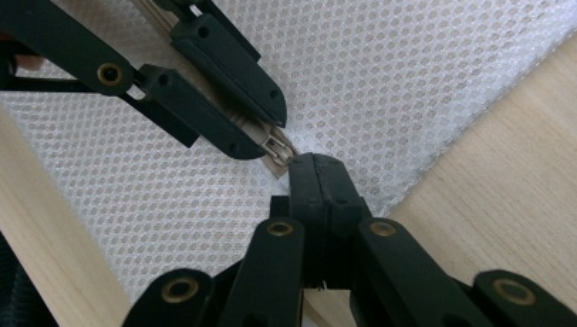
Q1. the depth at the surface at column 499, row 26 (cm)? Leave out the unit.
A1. 10.9

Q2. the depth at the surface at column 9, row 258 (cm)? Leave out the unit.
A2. 16.1

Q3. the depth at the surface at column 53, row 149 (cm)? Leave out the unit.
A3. 13.1

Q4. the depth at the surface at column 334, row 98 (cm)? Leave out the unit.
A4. 11.6

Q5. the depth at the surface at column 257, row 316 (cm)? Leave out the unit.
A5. 4.5

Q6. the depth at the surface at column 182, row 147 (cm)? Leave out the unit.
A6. 12.2

